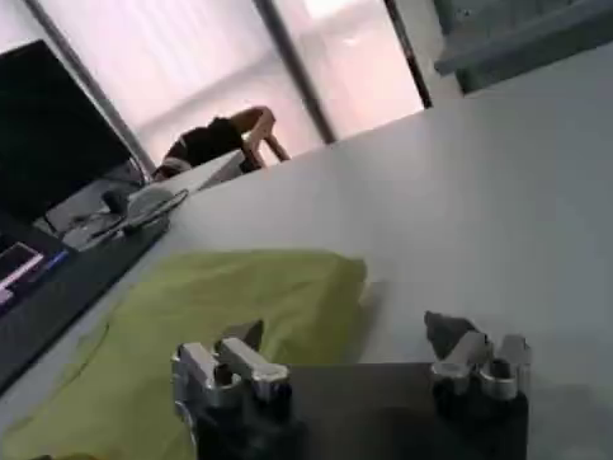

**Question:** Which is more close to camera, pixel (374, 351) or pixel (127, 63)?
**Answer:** pixel (374, 351)

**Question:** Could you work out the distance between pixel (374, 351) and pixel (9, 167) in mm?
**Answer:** 1037

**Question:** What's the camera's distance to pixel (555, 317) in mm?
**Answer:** 186

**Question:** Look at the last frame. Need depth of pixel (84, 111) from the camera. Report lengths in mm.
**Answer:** 1092

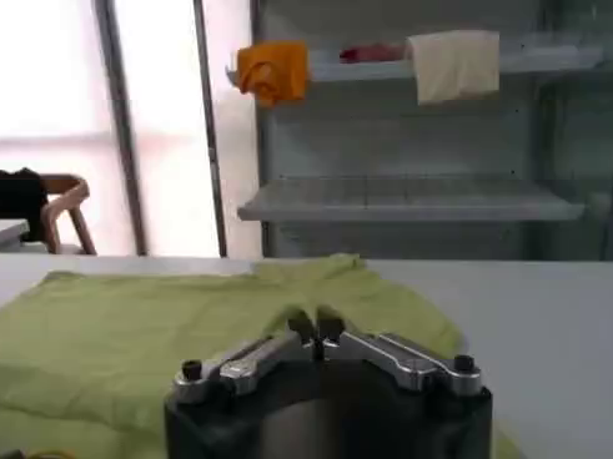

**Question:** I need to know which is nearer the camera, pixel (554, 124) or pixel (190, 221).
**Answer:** pixel (554, 124)

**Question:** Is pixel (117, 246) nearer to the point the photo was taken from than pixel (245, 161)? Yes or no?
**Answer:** no

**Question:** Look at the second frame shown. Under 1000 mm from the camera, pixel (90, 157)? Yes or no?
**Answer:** no

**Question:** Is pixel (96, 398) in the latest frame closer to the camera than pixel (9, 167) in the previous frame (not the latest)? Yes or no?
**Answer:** yes

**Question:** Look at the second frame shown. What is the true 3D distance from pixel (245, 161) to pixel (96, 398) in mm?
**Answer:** 1462

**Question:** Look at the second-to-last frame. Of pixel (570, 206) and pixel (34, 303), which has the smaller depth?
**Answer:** pixel (570, 206)

